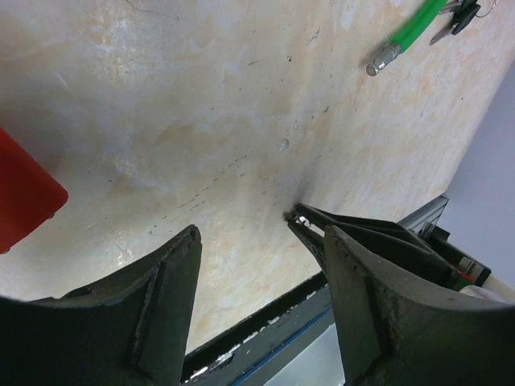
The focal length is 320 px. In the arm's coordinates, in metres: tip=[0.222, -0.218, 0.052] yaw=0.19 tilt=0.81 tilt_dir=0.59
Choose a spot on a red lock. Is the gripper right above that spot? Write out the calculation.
Red lock: at (33, 196)
Where the gripper would land: (209, 196)
Offset right in the picture ≈ -0.075 m
Offset up in the picture ≈ 0.046 m
Picture right, in the arm's axes = (cos(yaw), sin(yaw)) = (cos(0.19), sin(0.19)) = (0.982, 0.189)
Picture up, in the arm's axes = (-sin(yaw), cos(yaw)) = (-0.189, 0.982)
Move = offset right × picture right + offset up × picture up = -0.075 × (0.982, 0.189) + 0.046 × (-0.189, 0.982) = (-0.082, 0.031) m
Target = tip + move = (0.222, -0.218) + (-0.082, 0.031) = (0.140, -0.187) m
Distance to move = √((-0.082)² + 0.031²) = 0.088 m
Lined up (within 0.02 m)? 0.088 ≥ 0.02, so no
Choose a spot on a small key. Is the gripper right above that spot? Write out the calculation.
Small key: at (462, 19)
Where the gripper would land: (209, 196)
Offset right in the picture ≈ 0.282 m
Offset up in the picture ≈ 0.071 m
Picture right, in the arm's axes = (cos(yaw), sin(yaw)) = (cos(0.19), sin(0.19)) = (0.982, 0.189)
Picture up, in the arm's axes = (-sin(yaw), cos(yaw)) = (-0.189, 0.982)
Move = offset right × picture right + offset up × picture up = 0.282 × (0.982, 0.189) + 0.071 × (-0.189, 0.982) = (0.264, 0.123) m
Target = tip + move = (0.222, -0.218) + (0.264, 0.123) = (0.486, -0.095) m
Distance to move = √(0.264² + 0.123²) = 0.291 m
Lined up (within 0.02 m)? 0.291 ≥ 0.02, so no
